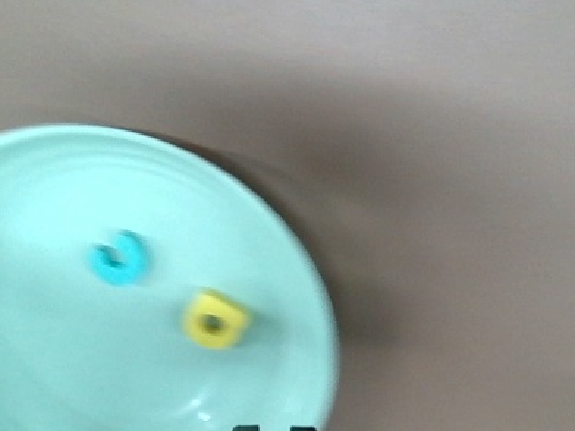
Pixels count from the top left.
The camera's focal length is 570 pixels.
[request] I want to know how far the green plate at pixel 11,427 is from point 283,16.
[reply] 9.2 inches
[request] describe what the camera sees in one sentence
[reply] A blurry view of a pale aqua plate holding a small blue curved piece and a yellow piece with a hole in it, on a plain brownish surface.
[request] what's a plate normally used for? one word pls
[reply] Eating
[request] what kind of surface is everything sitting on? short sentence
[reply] It's a plain, brownish-grey flat surface.
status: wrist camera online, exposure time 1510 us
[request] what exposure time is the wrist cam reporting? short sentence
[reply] The wrist camera exposure time is 1510 us.
